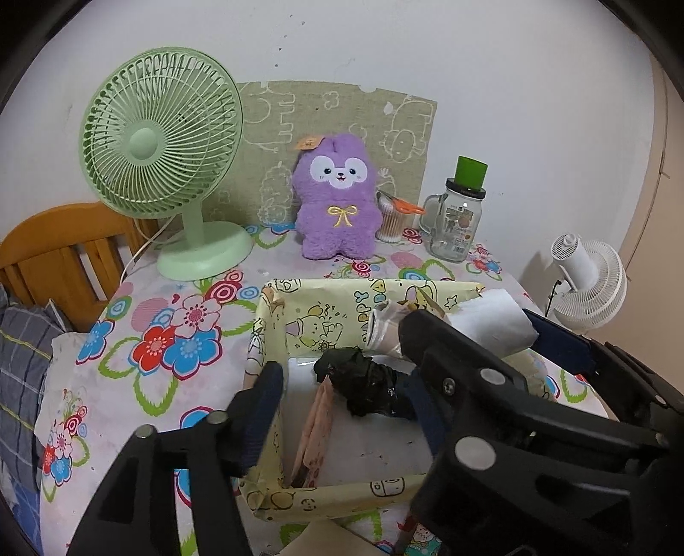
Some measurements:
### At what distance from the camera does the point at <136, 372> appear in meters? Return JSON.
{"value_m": 0.213}

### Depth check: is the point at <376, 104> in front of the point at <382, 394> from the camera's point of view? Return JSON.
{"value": false}

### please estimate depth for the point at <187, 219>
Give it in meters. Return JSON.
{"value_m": 0.343}

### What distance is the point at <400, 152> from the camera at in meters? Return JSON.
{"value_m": 0.446}

